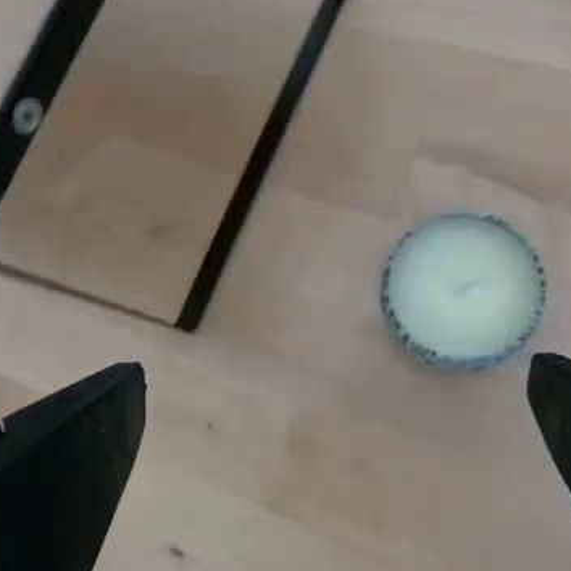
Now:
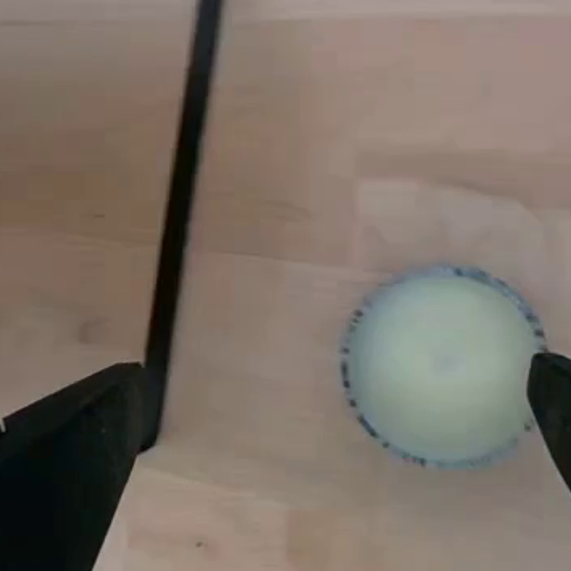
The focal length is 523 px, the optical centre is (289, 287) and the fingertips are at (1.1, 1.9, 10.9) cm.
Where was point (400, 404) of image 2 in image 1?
[423, 313]
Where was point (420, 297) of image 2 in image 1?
[456, 232]
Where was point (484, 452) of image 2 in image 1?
[487, 353]
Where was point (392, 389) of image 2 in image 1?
[418, 303]
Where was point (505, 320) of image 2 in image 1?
[517, 260]
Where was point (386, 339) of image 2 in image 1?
[424, 258]
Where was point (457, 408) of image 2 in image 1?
[470, 320]
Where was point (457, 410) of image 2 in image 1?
[470, 321]
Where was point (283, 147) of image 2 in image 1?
[361, 121]
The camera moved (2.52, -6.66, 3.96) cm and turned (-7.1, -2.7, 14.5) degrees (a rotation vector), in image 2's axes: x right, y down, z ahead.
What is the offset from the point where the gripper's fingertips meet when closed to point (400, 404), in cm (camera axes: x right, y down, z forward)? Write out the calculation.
In image 1: (423, 313)
Lens distortion: small
Without the rotation = (423, 313) rotated by (7.1, 2.7, -14.5) degrees = (444, 210)
Parallax in y = 210 - 404 = -194 px
Pixels from centre = 210 - 287 = -77 px
Depth = (focal length * move down - pixels from centre * move ahead) / parallax = (523 * (-6.66) - (-77) * 3.96) / (-194) = (-3483.18 - (-304.92)) / (-194) = -3178.26 / (-194) = 16.4 cm
Right of the camera = (x - centre x) * depth / focal length = (400 - 289) * 16.4 / 523 = 3.5 cm
Down from the camera = (y - centre y) * depth / focal length = (404 - 287) * 16.4 / 523 = 3.7 cm
Offset = (right, down, depth) - fingertips = (3.5, 3.7, 16.4) - (1.1, 1.9, 10.9) = (2.4, 1.8, 5.5) cm
Is that point where the fingertips would close? no
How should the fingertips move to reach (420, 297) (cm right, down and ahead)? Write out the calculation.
In image 1: (456, 232)
Lens distortion: small
Without the rotation = (456, 232) rotated by (7.1, 2.7, -14.5) degrees = (460, 119)
Parallax in y = 119 - 297 = -178 px
Pixels from centre = 119 - 287 = -168 px
Depth = (focal length * move down - pixels from centre * move ahead) / parallax = (523 * (-6.66) - (-168) * 3.96) / (-178) = (-3483.18 - (-665.28)) / (-178) = -2817.9 / (-178) = 15.8 cm
Right of the camera = (x - centre x) * depth / focal length = (420 - 289) * 15.8 / 523 = 4.0 cm
Down from the camera = (y - centre y) * depth / focal length = (297 - 287) * 15.8 / 523 = 0.3 cm
Offset = (right, down, depth) - fingertips = (4.0, 0.3, 15.8) - (1.1, 1.9, 10.9) = (2.9, -1.6, 4.9) cm
Is that point where the fingertips would close? no
